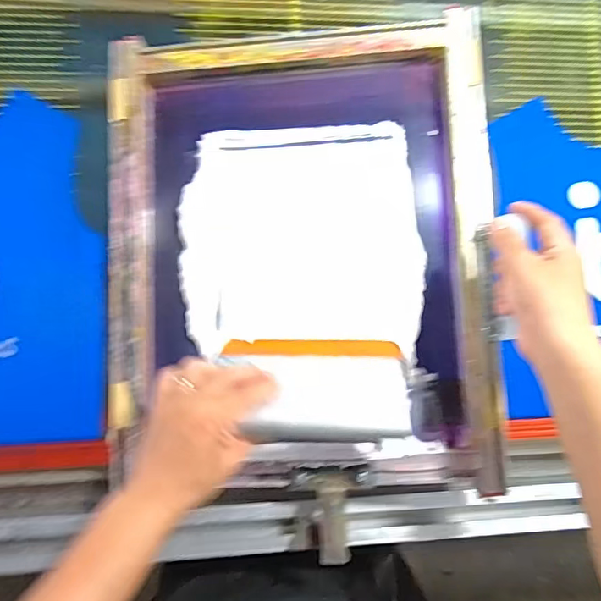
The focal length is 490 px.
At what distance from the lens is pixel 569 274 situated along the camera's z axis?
400 millimetres

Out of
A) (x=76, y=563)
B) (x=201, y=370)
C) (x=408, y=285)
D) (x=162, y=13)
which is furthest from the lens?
(x=162, y=13)

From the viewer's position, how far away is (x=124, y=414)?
514mm

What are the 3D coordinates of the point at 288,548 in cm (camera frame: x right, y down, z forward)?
(-1.3, 26.1, 51.6)

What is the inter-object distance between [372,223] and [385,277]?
2.44 inches

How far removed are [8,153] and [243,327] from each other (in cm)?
32.8

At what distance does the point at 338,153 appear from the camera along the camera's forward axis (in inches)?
21.65

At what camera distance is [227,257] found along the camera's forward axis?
0.547 meters

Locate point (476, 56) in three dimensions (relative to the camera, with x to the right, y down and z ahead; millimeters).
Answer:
(183, -253, 513)

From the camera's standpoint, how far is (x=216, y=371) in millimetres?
449

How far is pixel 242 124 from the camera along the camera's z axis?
1.845 feet

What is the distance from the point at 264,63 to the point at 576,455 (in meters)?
0.487

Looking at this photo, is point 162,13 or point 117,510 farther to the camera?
point 162,13

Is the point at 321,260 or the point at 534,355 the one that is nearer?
the point at 534,355

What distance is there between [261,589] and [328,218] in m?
0.406

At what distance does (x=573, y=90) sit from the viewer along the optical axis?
638mm

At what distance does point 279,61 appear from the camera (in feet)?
1.801

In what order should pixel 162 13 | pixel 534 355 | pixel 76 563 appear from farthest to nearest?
pixel 162 13
pixel 534 355
pixel 76 563

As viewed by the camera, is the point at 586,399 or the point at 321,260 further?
the point at 321,260

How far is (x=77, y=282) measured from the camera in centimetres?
56.2

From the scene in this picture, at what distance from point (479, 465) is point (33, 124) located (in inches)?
23.62

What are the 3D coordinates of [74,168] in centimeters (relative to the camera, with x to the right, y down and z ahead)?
(-25.7, -14.9, 56.4)

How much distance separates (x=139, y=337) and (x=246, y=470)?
0.584ft
